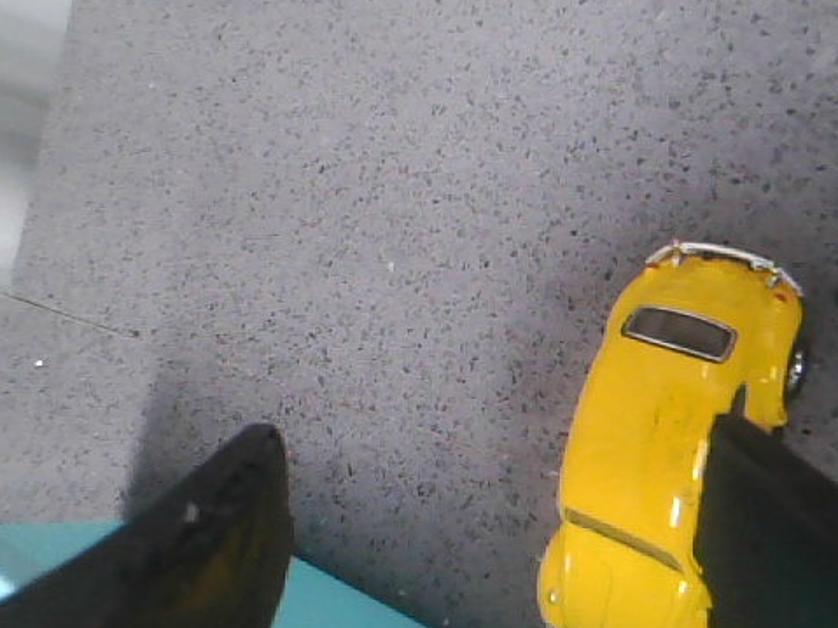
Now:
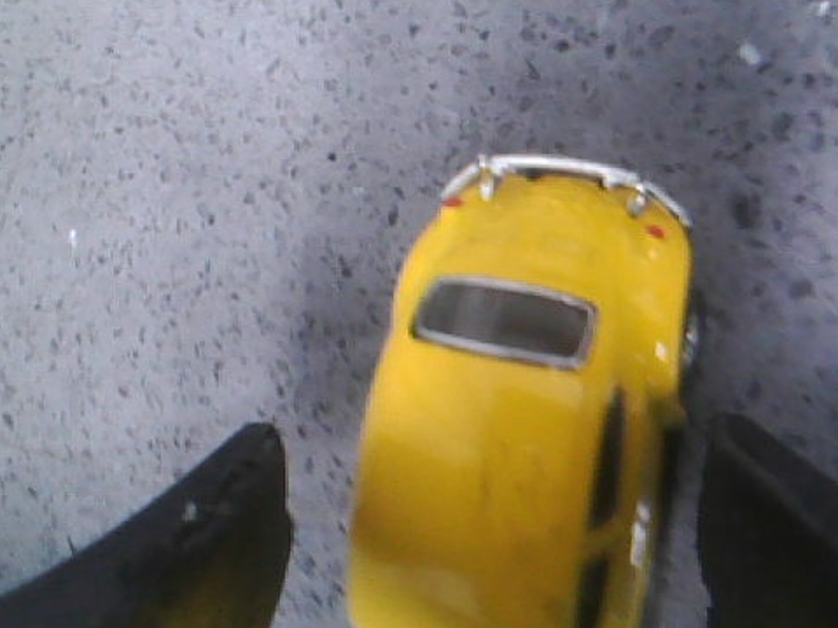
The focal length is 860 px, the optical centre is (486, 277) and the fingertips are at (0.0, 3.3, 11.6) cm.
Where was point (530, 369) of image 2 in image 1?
[692, 359]
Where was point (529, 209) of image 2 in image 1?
[701, 274]
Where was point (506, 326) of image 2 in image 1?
[680, 335]
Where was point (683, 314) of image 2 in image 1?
[792, 348]
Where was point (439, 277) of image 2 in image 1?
[641, 304]
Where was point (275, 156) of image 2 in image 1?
[536, 229]
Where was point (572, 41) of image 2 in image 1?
[742, 179]
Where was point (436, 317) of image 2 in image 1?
[637, 325]
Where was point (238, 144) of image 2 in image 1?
[513, 218]
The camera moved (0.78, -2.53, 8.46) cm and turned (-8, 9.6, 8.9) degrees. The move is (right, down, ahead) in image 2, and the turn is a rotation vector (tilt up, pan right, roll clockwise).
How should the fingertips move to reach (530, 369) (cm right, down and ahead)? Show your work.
Same point in image 1: (692, 359)
Lens distortion: small
Corrected for the turn = (692, 359) rotated by (8, -9.6, -8.9) degrees = (545, 217)
Shift in y = 217 − 369 = -152 px
Pixels from centre = 217 − 277 = -60 px
Depth = (focal length × move down − pixels from centre × move ahead) ÷ shift = (860 × (-2.53) − (-60) × 8.46) ÷ (-152) = (-2175.8 − (-507.6)) ÷ (-152) = -1668.2 ÷ (-152) = 11.0 cm
Right of the camera = (x − centre x) × depth ÷ focal length = (530 − 486) × 11.0 ÷ 860 = 0.6 cm
Down from the camera = (y − centre y) × depth ÷ focal length = (369 − 277) × 11.0 ÷ 860 = 1.2 cm
Offset = (right, down, depth) − fingertips = (0.6, 1.2, 11.0) − (0.0, 3.3, 11.6) = (0.6, -2.1, -0.6) cm
Is that point where the fingertips would close? no
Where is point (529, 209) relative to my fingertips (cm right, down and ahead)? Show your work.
Same point in image 1: (701, 274)
Lens distortion: small
Corrected for the turn = (701, 274) rotated by (8, -9.6, -8.9) degrees = (543, 133)
Shift in y = 133 − 209 = -76 px
Pixels from centre = 133 − 277 = -144 px
Depth = (focal length × move down − pixels from centre × move ahead) ÷ shift = (860 × (-2.53) − (-144) × 8.46) ÷ (-76) = (-2175.8 − (-1218.24)) ÷ (-76) = -957.56 ÷ (-76) = 12.6 cm
Right of the camera = (x − centre x) × depth ÷ focal length = (529 − 486) × 12.6 ÷ 860 = 0.6 cm
Down from the camera = (y − centre y) × depth ÷ focal length = (209 − 277) × 12.6 ÷ 860 = -1.0 cm
Offset = (right, down, depth) − fingertips = (0.6, -1.0, 12.6) − (0.0, 3.3, 11.6) = (0.6, -4.3, 1.0) cm
Is that point where the fingertips would close? no
